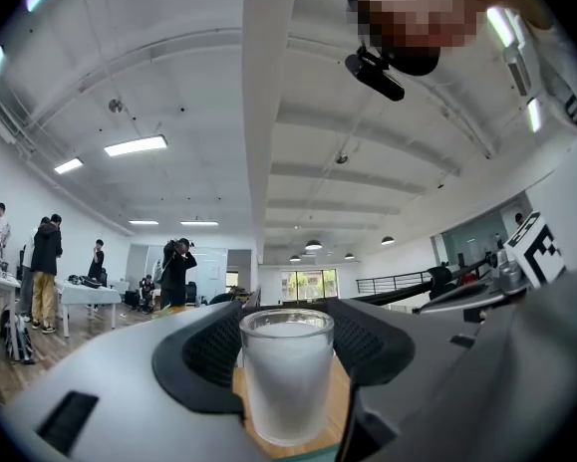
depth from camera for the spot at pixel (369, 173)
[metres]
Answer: 3.88 metres
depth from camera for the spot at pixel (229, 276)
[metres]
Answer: 5.39 metres
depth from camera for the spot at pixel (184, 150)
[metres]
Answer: 2.68 metres
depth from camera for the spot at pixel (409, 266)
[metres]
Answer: 5.45 metres
